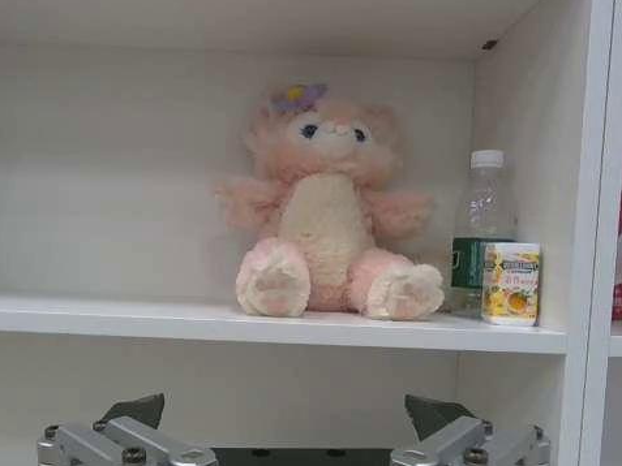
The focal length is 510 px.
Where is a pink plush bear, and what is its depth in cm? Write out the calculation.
Pixel: (326, 154)
Opposite edges: (227, 221), (413, 194)
Apparent size = sqrt((413 - 227)**2 + (221 - 194)**2) = 188 px
Actual size ~ 21.2 cm
Depth = focal length * actual size / apparent size = 510 * 21.2 / 188 = 57.5 cm
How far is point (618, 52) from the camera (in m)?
0.431
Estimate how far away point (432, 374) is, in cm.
68.8
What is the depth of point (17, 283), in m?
0.680
